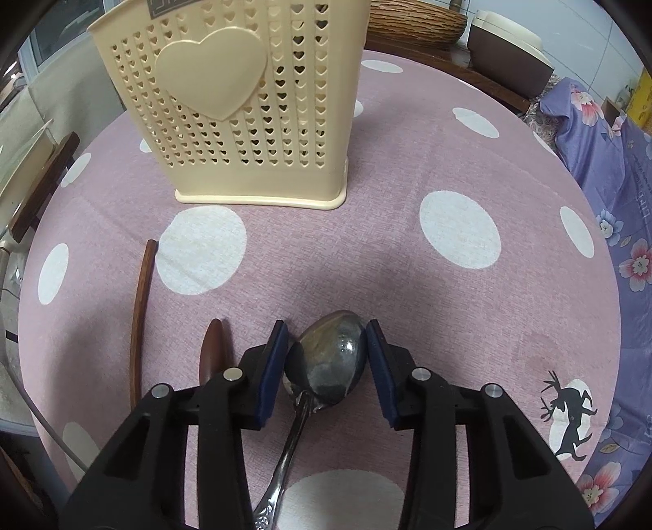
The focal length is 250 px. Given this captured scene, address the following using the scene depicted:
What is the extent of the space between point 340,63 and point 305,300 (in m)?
0.118

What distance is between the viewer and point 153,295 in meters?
0.134

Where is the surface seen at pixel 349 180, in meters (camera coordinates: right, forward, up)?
(0.017, 0.179, 0.062)

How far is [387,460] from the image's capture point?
3.81 inches

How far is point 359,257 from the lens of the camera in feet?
0.490

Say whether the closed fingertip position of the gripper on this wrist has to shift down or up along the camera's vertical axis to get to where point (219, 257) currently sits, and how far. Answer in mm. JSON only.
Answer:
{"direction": "up", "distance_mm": 40}

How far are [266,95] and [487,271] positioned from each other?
0.170 m

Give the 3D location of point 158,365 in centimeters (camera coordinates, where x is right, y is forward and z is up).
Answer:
(-9.9, 11.4, -6.0)

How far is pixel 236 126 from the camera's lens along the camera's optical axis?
0.109m

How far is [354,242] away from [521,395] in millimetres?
154

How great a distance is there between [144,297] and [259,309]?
0.082 meters

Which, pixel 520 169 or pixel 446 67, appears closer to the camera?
pixel 520 169

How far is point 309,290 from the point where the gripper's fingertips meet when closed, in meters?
0.026

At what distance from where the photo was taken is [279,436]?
103 mm

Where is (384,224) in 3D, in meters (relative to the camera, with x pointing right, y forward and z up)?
(0.038, 0.160, 0.025)

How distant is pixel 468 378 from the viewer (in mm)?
116

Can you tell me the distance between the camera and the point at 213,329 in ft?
0.380

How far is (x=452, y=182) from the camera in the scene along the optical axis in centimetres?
18.4

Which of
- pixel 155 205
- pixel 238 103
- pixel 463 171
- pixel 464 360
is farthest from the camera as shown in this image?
pixel 463 171

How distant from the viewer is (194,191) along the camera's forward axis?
16.1 centimetres

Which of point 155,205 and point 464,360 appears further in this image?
point 155,205

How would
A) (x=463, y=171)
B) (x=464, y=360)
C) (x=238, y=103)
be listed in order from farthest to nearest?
(x=463, y=171) → (x=464, y=360) → (x=238, y=103)

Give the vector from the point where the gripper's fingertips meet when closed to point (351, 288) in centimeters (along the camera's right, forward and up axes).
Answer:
(1.3, 1.1, 2.3)

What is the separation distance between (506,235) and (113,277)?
0.309m

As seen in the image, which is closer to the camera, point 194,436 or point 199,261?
point 194,436

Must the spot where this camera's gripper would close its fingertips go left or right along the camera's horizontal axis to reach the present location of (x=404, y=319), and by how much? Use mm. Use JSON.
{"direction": "right", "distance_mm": 42}

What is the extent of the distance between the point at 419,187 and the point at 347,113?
0.097 m
